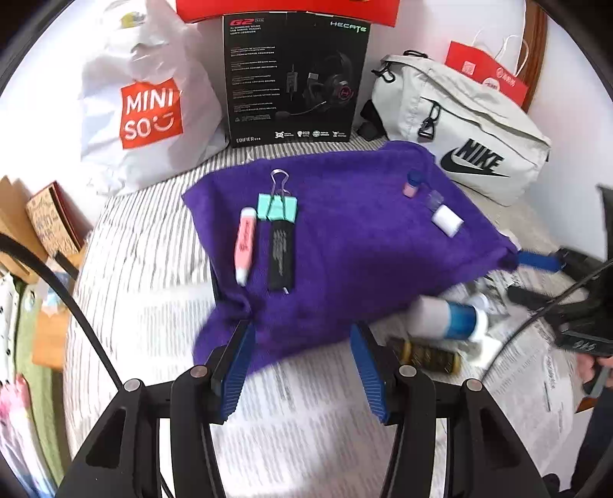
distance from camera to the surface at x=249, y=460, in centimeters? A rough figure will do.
13 centimeters
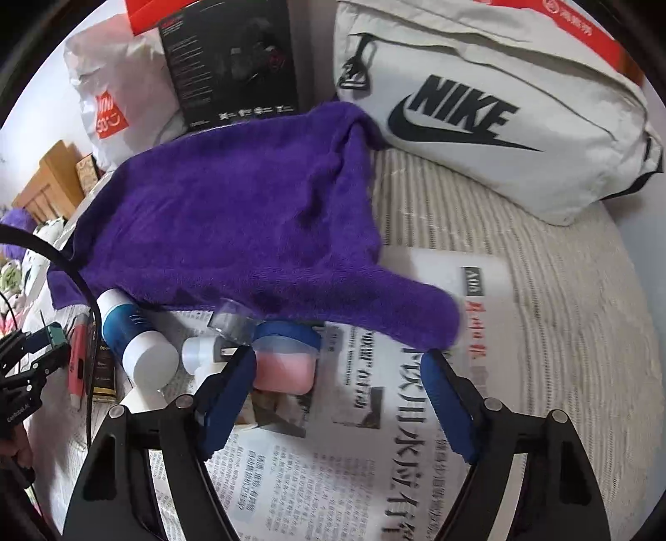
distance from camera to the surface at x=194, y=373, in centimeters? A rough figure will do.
12 centimeters
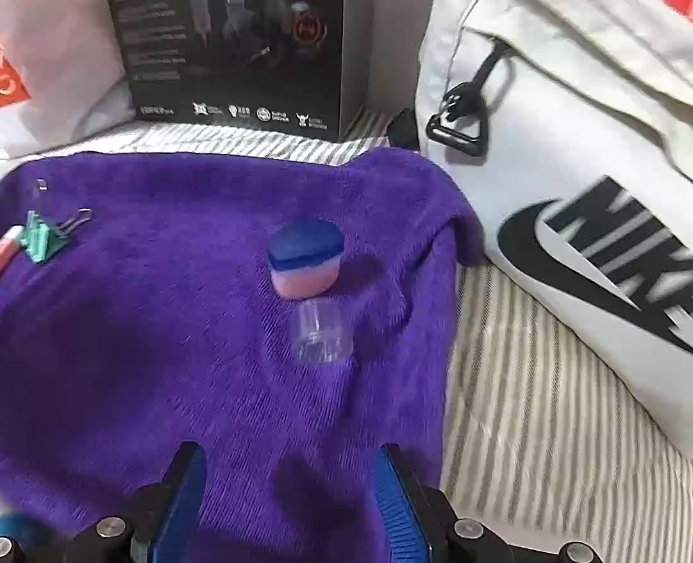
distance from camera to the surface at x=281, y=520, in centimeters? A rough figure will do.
13 centimeters
